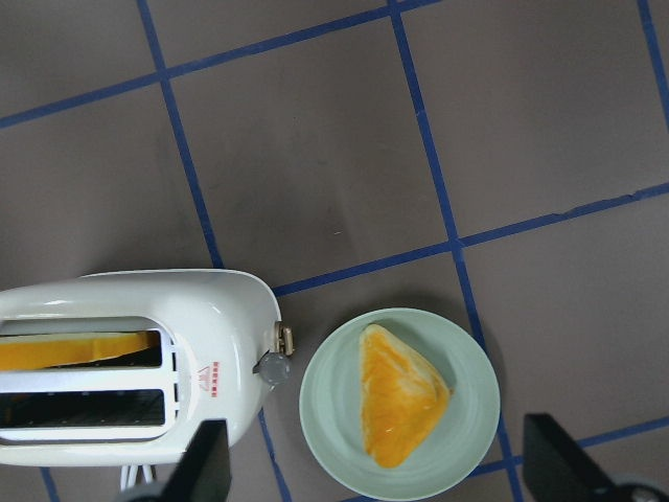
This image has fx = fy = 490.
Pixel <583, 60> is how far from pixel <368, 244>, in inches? 10.9
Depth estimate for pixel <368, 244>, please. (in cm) 49.3
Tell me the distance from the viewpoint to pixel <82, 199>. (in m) 0.495
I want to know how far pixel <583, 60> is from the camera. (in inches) 18.6
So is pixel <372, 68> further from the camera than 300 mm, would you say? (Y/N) Y
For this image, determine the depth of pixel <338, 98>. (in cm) 48.1
